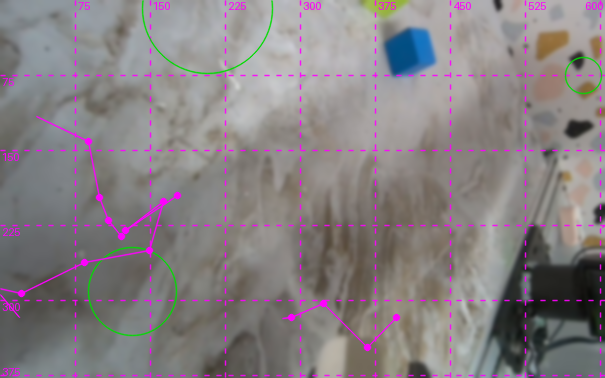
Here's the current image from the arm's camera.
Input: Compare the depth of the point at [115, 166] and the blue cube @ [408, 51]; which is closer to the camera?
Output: The point at [115, 166].
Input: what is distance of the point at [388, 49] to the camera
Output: About 29.3 centimetres.
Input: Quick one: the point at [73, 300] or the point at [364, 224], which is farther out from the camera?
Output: The point at [364, 224].
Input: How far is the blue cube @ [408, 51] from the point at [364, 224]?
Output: About 14.6 centimetres.
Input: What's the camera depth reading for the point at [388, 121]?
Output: About 28.4 centimetres.
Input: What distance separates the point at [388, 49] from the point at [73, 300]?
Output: About 26.9 centimetres.
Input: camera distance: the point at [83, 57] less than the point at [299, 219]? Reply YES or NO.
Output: YES.
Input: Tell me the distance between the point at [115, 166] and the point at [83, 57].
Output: About 4.6 centimetres.
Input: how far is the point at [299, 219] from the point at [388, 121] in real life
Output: About 12.5 centimetres.
